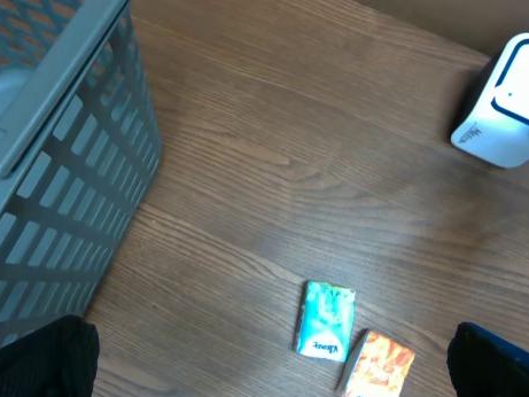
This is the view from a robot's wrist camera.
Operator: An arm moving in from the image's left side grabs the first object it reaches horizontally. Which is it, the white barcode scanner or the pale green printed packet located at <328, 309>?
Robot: the pale green printed packet
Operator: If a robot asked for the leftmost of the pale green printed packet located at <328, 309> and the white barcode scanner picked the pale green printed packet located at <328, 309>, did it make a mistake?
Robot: no
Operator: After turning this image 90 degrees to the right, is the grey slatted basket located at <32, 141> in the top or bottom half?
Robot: top
